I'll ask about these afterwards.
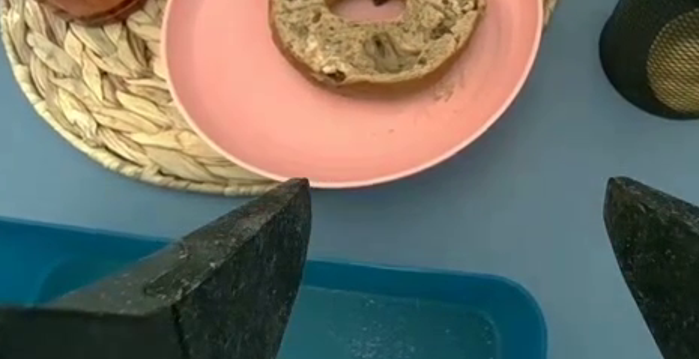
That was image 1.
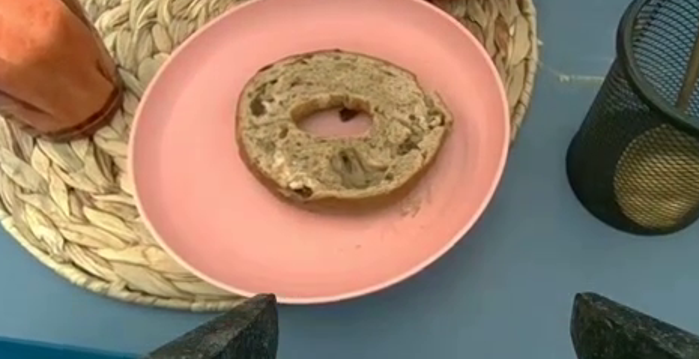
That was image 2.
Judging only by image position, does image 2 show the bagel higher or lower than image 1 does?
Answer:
Lower
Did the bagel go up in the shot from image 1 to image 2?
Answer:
No
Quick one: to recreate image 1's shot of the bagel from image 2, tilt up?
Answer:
No
